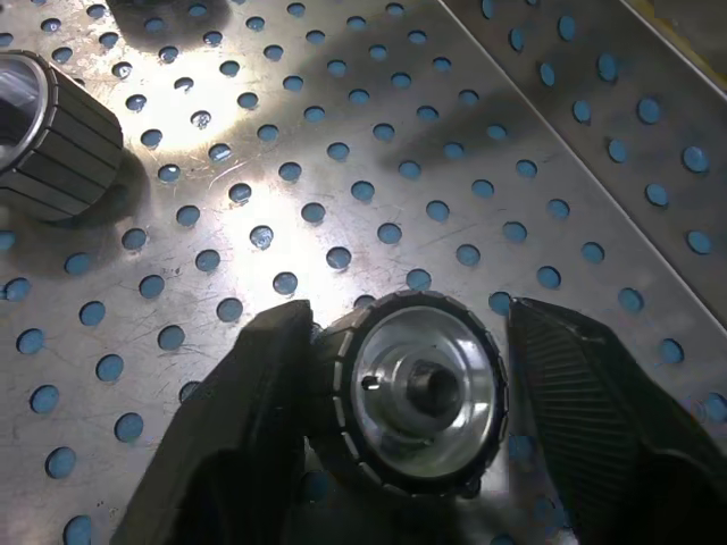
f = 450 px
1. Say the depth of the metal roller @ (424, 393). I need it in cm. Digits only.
7.9
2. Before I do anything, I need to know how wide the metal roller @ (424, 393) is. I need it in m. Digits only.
0.039
